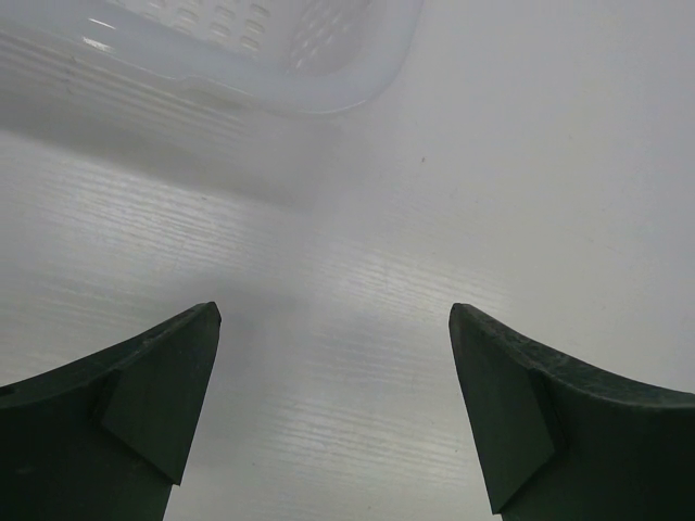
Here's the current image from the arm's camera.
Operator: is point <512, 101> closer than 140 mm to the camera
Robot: No.
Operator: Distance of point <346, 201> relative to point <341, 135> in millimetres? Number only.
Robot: 38
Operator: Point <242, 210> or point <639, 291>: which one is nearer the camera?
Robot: point <242, 210>
